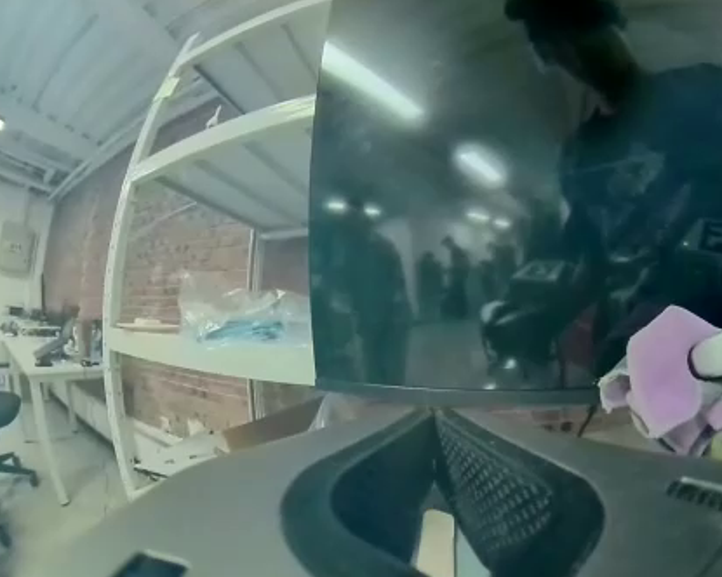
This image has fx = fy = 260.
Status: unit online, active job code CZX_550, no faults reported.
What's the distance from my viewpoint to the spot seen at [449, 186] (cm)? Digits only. 23.3
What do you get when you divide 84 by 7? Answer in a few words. Twelve
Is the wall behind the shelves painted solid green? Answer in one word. No
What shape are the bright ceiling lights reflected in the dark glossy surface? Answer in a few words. Long and narrow
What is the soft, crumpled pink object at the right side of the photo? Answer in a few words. A pink cloth
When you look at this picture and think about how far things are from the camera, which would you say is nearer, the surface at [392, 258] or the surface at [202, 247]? surface at [392, 258]
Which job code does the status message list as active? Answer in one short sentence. The active job code is CZX_550.
